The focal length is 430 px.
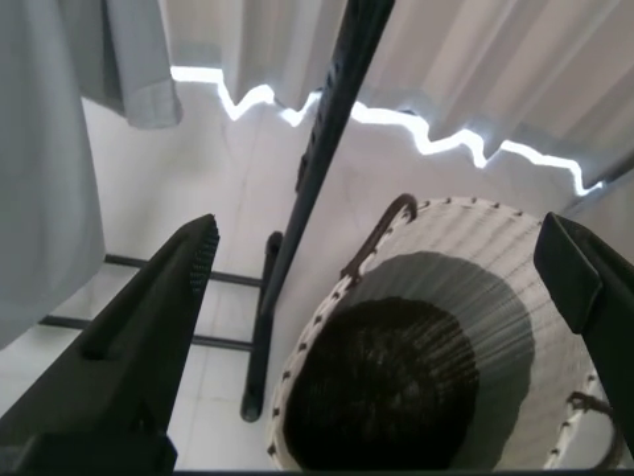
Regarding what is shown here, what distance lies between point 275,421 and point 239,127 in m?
0.90

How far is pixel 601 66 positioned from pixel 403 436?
1.08 m

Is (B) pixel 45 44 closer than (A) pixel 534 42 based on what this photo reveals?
Yes

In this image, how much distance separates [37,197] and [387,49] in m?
0.93

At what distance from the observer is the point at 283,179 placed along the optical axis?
1131mm

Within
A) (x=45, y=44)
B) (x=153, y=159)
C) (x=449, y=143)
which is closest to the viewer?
(x=45, y=44)

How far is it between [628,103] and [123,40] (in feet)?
4.39

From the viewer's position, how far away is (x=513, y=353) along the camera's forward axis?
74.9cm

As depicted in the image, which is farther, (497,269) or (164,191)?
(164,191)

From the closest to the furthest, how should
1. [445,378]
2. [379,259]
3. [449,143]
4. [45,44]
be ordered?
[45,44]
[379,259]
[445,378]
[449,143]

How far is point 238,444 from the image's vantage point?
800mm

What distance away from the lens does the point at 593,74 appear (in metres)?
1.14

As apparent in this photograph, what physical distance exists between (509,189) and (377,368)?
74.9 centimetres

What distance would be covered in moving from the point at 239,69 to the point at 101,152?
41.2 centimetres

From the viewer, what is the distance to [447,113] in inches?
48.79

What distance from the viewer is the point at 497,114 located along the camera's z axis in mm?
1254

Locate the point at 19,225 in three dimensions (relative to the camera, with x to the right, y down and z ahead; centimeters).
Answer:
(-33.8, -1.4, 50.8)

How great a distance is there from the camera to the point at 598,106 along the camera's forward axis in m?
1.22

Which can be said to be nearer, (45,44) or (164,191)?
(45,44)

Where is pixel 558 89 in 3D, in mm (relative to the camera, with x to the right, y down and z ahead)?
(688, -426, 1181)

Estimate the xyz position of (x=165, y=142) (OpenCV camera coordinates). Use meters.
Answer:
(-0.380, -0.242, 1.109)

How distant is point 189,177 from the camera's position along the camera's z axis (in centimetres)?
107.0

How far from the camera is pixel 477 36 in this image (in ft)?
3.48
